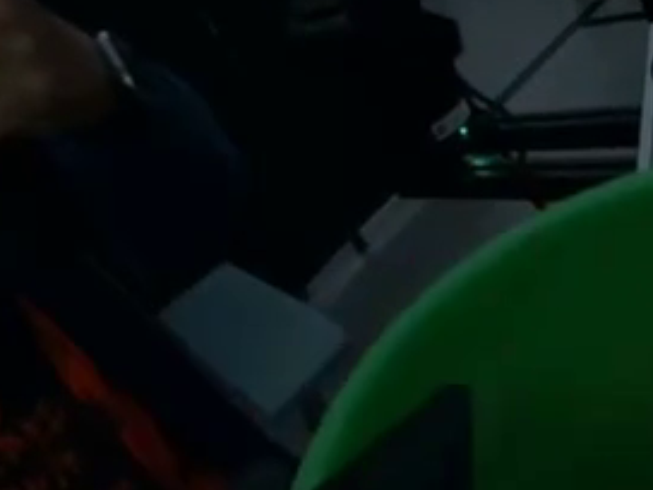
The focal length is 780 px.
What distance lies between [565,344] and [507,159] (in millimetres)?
322

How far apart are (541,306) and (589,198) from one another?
33 mm

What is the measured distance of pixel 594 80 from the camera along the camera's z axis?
2.525 metres

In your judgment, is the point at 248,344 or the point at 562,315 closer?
the point at 562,315

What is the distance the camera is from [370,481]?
0.243 feet

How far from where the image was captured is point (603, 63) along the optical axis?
2.579m

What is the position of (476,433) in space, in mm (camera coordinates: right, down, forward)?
(41, 51, 207)

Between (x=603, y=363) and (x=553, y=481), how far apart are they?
37 millimetres

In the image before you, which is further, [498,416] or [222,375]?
[222,375]

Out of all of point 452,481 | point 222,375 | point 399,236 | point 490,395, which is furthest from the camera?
point 399,236

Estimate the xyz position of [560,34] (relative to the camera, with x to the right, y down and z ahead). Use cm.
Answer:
(88.3, -80.0, 288.1)

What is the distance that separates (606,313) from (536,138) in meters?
0.319

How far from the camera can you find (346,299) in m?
2.134

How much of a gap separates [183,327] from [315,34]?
0.330 meters

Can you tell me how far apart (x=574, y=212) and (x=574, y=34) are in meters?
2.943

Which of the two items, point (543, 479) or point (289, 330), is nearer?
point (543, 479)

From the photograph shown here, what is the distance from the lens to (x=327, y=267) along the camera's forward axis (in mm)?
2311

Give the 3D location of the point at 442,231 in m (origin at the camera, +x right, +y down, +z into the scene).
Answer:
(0.324, -0.037, 2.148)

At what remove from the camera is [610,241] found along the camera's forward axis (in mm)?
202

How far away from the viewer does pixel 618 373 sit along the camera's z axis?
21.2 cm

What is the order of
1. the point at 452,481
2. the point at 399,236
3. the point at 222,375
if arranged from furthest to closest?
the point at 399,236, the point at 222,375, the point at 452,481

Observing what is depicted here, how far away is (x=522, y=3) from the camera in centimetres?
328.3

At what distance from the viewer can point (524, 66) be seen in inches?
110.51
